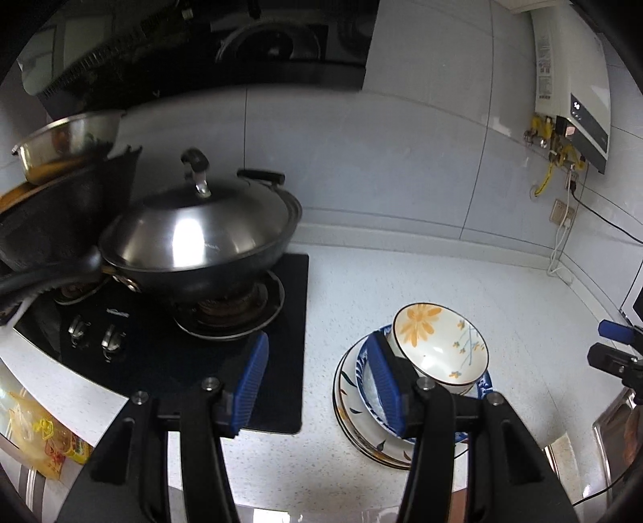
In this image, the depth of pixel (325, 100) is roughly 440 mm.
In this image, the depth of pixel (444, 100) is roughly 421 mm.
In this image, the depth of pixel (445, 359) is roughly 251 mm.
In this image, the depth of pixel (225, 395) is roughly 71 mm.
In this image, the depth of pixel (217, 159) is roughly 505 mm.
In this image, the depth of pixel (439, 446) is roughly 47 mm.
